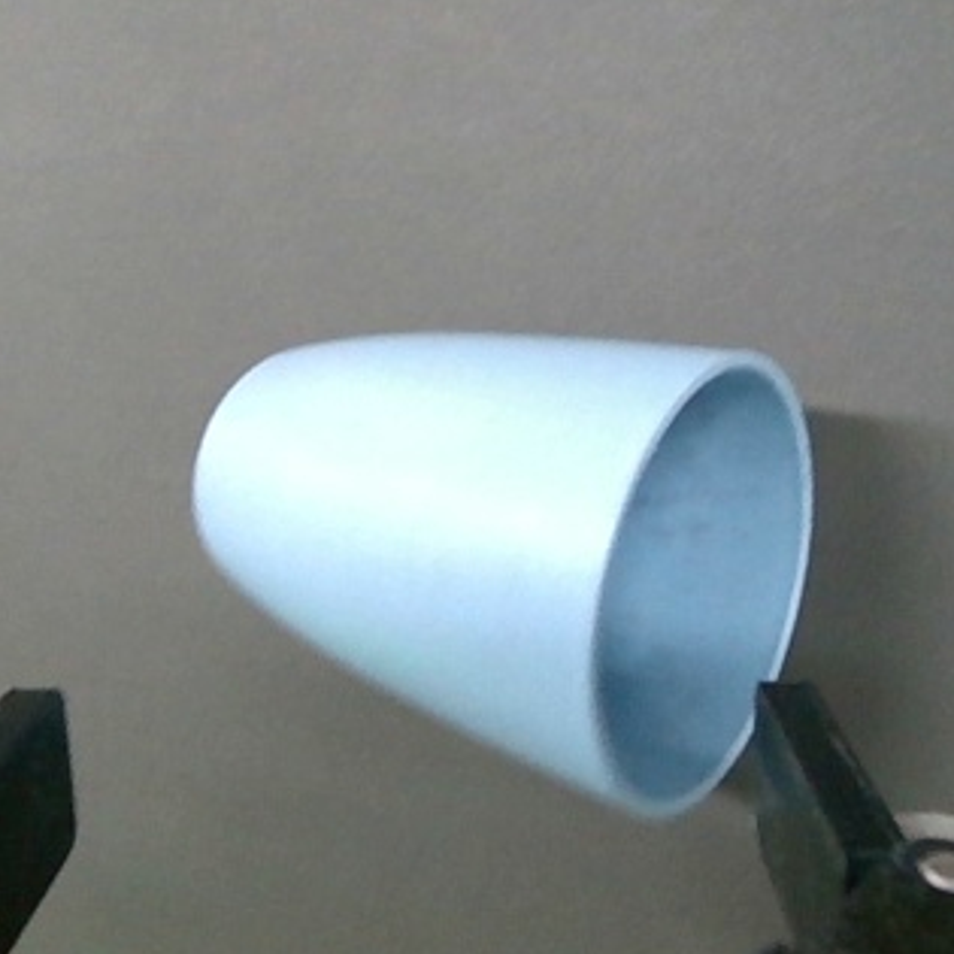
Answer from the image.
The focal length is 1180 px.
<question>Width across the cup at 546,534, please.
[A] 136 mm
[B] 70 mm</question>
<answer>B</answer>
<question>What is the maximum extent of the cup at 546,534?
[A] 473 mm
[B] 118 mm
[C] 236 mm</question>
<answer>B</answer>
